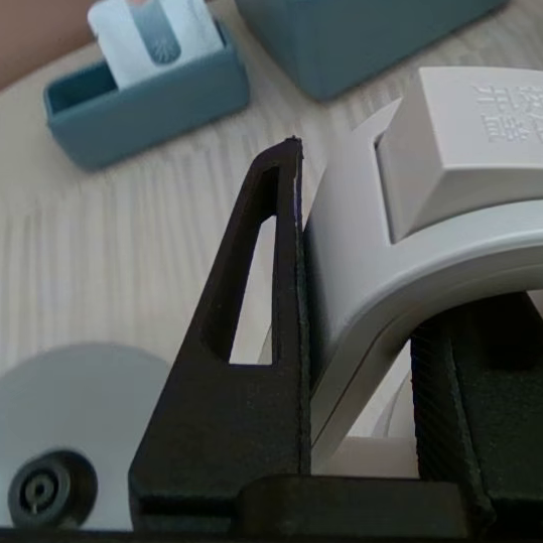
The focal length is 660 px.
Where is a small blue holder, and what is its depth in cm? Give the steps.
Pixel: (144, 94)
Edges: (52, 134), (240, 56)
Size in the image = √((240 − 52)² + (134 − 56)²) = 204 px
Physical size ≈ 11.9 cm
Depth = focal length × physical size / size in the image = 660 × 11.9 / 204 = 38.5 cm
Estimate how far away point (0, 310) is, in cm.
36.7
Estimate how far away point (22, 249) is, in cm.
38.9
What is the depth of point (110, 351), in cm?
34.1
